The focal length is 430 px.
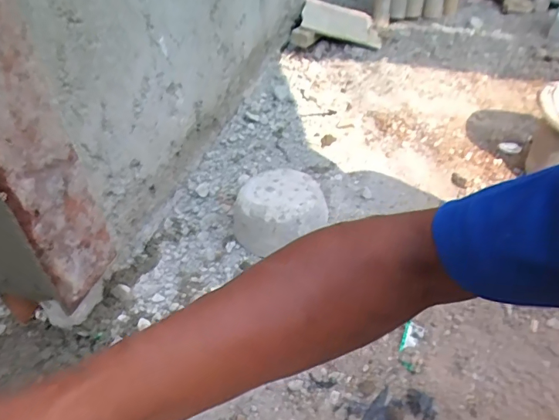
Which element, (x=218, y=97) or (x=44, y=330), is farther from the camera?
(x=218, y=97)

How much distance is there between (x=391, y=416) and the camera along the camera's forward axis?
58.4cm

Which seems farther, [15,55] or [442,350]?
[442,350]

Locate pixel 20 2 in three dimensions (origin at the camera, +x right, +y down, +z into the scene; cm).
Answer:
(-26.3, -21.1, 44.0)

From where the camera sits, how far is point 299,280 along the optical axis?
25.4 centimetres

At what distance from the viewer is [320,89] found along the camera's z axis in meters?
1.191

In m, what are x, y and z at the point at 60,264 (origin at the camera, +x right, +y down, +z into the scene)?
(-0.291, 0.072, 0.575)

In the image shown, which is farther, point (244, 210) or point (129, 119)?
point (244, 210)

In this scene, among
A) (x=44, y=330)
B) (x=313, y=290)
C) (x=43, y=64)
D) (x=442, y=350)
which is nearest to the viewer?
(x=313, y=290)

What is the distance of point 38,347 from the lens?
694 mm

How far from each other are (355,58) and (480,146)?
562 mm

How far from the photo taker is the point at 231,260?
789 millimetres

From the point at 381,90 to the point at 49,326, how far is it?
914 mm

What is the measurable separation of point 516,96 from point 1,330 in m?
1.160

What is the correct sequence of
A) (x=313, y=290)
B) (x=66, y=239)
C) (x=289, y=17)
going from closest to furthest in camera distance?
(x=313, y=290)
(x=66, y=239)
(x=289, y=17)

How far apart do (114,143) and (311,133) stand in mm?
519

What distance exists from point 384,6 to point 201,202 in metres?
0.912

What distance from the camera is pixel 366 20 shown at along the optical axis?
57.10 inches

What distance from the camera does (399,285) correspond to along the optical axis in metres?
0.282

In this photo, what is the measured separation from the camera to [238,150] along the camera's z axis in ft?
3.430

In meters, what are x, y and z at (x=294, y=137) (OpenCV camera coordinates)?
(0.037, -0.179, 1.059)

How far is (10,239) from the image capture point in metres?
0.509

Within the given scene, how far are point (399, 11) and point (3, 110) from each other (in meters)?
1.179
